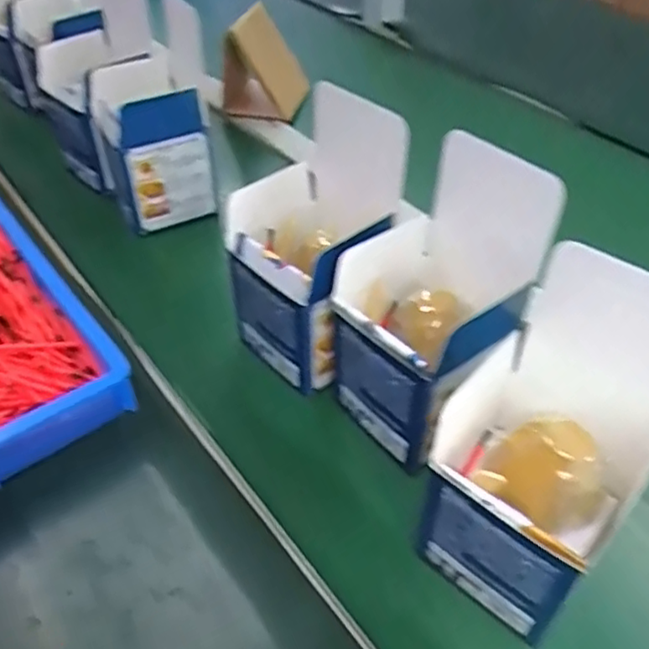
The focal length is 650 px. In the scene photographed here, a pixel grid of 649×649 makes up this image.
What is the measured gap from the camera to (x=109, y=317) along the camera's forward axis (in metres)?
0.52

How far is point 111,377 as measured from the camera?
0.41 m

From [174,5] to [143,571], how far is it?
0.46 m

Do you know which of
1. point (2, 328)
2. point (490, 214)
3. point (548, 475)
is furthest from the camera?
point (2, 328)

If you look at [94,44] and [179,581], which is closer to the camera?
[179,581]

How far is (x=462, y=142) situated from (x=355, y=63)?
80.4 centimetres

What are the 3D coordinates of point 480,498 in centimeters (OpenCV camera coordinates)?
(7.3, 8.1, 30.3)

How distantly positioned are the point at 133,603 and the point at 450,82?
0.73 metres

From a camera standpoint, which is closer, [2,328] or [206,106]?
[2,328]

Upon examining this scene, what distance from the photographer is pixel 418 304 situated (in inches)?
16.13

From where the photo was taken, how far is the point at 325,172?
47.6cm

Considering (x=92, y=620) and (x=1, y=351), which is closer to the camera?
(x=92, y=620)

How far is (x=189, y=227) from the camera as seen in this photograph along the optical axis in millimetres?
646

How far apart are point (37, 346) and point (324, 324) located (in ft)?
0.65

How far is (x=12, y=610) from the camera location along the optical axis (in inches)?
13.83

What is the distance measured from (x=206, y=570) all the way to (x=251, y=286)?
0.607 ft

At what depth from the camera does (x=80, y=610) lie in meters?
0.36

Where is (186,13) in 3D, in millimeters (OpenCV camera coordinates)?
(-125, -282, 590)

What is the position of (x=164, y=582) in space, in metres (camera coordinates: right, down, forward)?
(-0.092, 0.149, 0.374)

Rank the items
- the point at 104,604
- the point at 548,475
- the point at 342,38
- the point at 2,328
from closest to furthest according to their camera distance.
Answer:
the point at 548,475, the point at 104,604, the point at 2,328, the point at 342,38

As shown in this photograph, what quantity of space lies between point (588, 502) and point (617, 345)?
0.08 meters

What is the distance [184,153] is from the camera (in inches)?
22.92

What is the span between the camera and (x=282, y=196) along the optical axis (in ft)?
1.52
